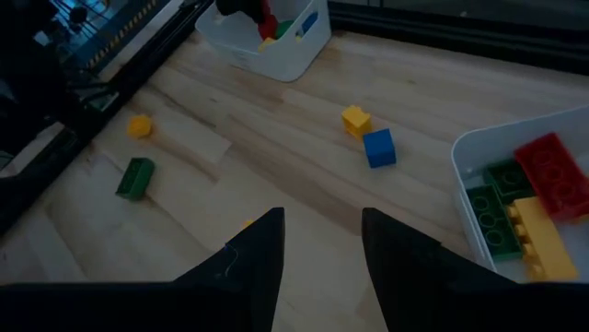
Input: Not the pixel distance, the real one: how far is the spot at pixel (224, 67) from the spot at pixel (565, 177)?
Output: I get 50.3 cm.
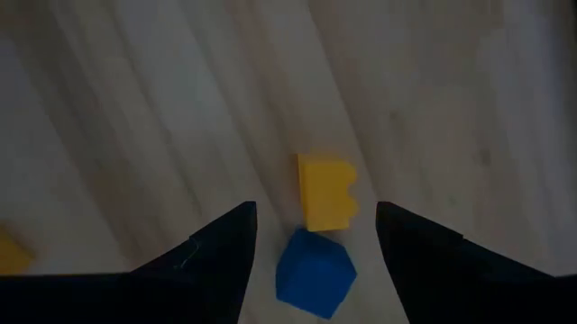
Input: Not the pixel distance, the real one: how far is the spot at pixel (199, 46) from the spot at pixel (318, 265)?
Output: I get 12.2 cm.
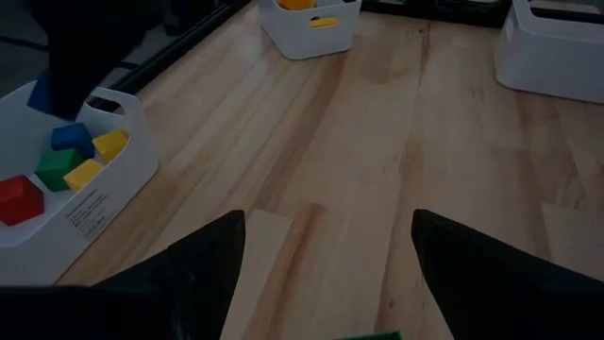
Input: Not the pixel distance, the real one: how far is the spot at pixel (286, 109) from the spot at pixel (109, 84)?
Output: I get 25.8 cm.
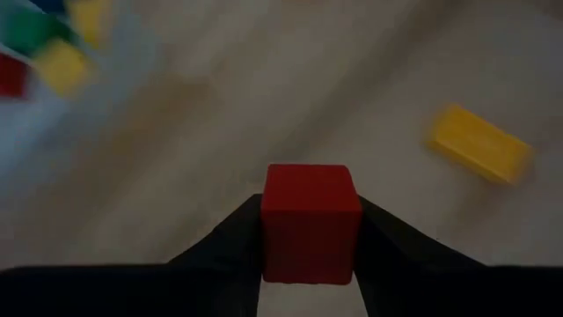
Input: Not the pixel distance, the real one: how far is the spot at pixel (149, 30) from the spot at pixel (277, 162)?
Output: I get 15.7 cm.
